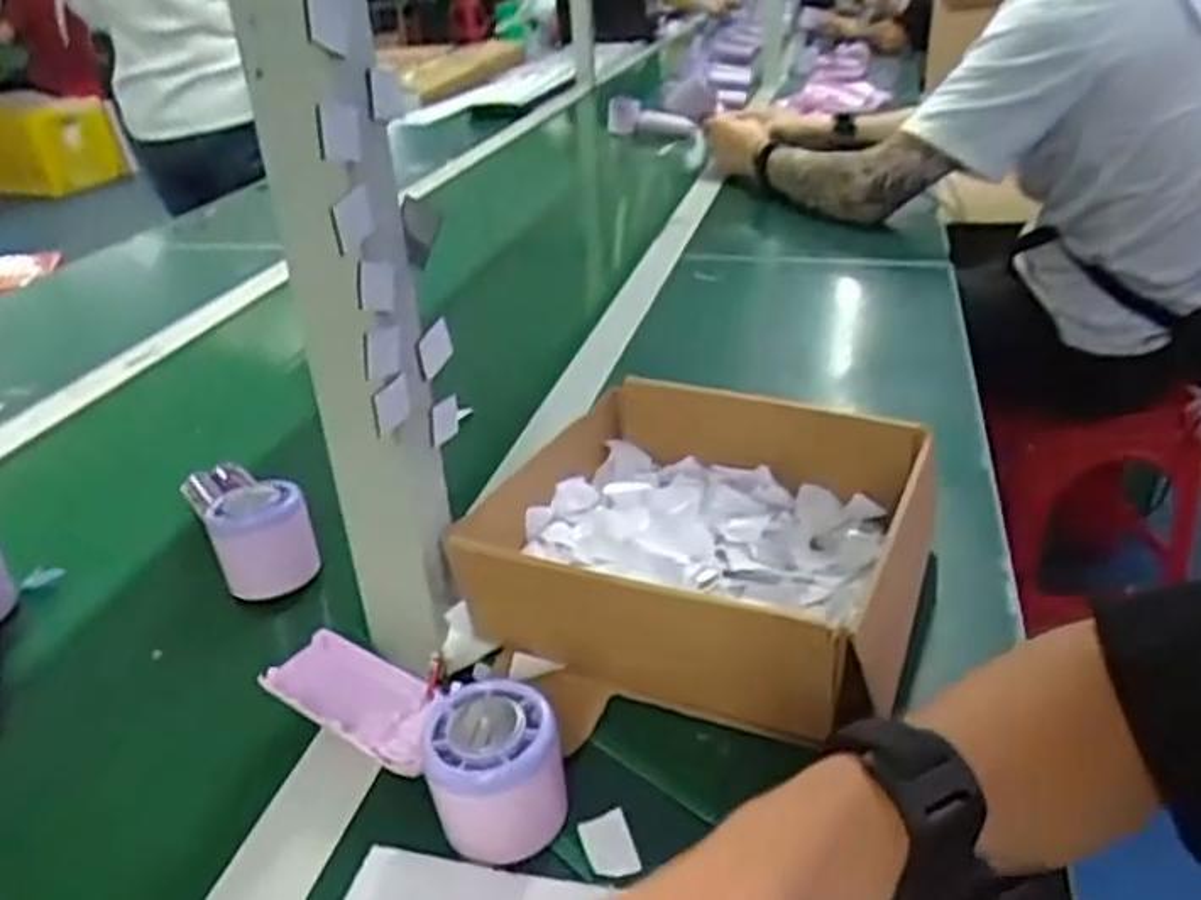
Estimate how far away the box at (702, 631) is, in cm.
54.7
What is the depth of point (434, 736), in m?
0.412
